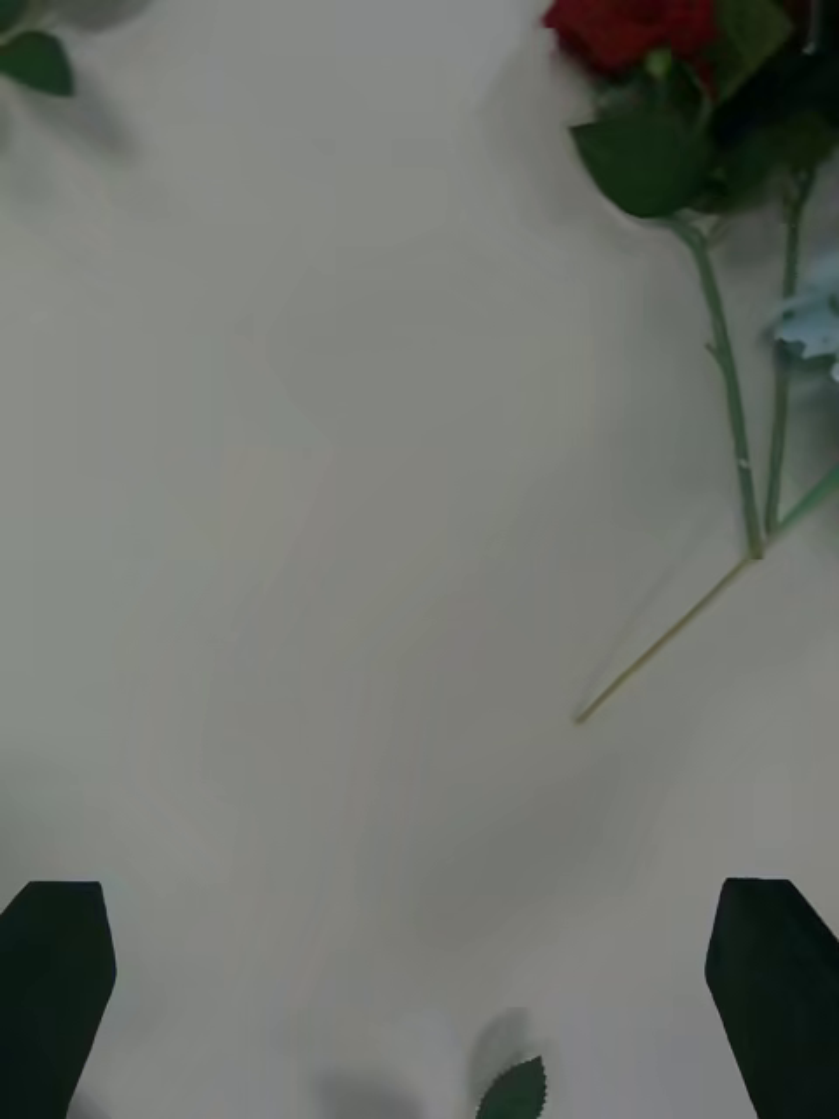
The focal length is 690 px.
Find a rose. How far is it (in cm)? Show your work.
Location: (633, 25)
Edge pixels: (558, 38), (712, 38)
Apparent size = 712 - 558 = 154 px
True size ~ 7.0 cm
Depth = focal length * true size / apparent size = 690 * 7.0 / 154 = 31.4 cm
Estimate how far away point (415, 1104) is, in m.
0.324
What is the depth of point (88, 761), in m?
0.299
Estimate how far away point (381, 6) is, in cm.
32.3
